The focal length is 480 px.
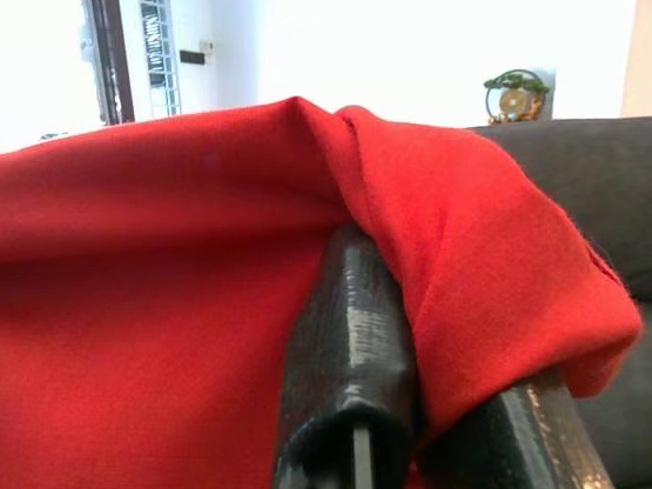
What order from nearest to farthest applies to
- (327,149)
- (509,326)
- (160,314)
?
(509,326), (327,149), (160,314)

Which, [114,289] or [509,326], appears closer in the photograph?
[509,326]

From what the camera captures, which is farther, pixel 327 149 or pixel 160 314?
pixel 160 314

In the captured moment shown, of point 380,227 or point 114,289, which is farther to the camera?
point 114,289

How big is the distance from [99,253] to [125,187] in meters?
0.018

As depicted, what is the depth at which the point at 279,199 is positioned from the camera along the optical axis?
88 mm

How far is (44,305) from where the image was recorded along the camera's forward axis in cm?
10.2

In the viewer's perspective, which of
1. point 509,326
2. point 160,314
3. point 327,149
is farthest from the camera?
point 160,314

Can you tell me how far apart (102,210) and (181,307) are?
0.024 m

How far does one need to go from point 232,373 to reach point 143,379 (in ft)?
0.062

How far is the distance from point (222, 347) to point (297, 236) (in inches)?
1.00

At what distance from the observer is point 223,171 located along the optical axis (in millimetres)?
84

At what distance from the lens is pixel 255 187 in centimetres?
8.6

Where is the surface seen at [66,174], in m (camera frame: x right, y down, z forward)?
(-0.048, -0.013, 0.088)

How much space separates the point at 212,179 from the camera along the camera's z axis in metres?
0.085

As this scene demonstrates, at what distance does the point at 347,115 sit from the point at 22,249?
0.071 m

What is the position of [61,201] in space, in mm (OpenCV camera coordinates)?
(-51, -8, 90)

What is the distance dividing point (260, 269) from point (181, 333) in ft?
0.067

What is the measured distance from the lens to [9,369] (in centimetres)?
10.0

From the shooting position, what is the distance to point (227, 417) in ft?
0.284

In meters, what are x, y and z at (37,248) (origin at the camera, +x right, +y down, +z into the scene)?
(-0.058, 0.001, 0.095)

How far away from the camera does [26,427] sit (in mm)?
94

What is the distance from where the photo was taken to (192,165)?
0.084 meters
